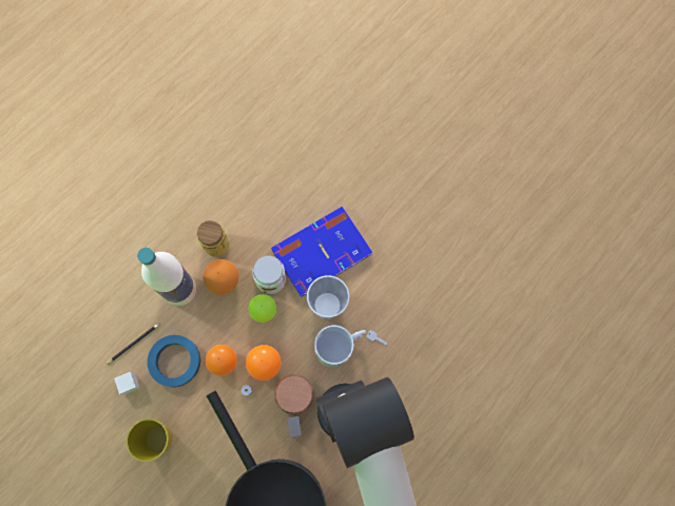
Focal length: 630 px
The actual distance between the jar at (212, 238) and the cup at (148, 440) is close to 0.5 m.
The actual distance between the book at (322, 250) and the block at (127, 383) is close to 0.5 m.
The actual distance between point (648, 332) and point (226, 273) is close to 1.0 m.
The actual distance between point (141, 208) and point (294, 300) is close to 0.4 m.
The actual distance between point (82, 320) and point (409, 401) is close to 0.8 m.
